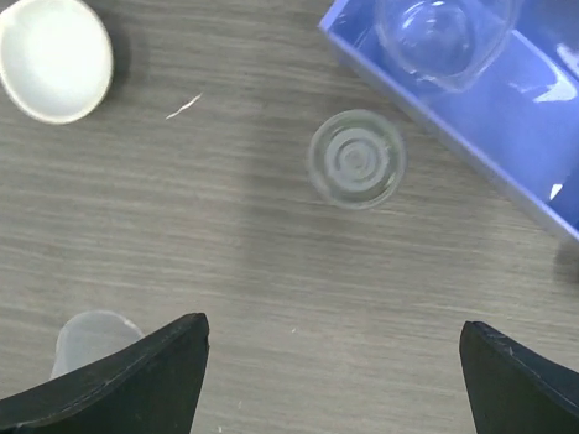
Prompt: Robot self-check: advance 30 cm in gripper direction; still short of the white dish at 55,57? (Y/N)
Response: N

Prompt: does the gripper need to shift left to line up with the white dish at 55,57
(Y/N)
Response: Y

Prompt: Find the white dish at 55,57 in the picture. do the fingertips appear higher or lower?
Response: lower

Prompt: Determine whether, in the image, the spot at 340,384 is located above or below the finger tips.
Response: below

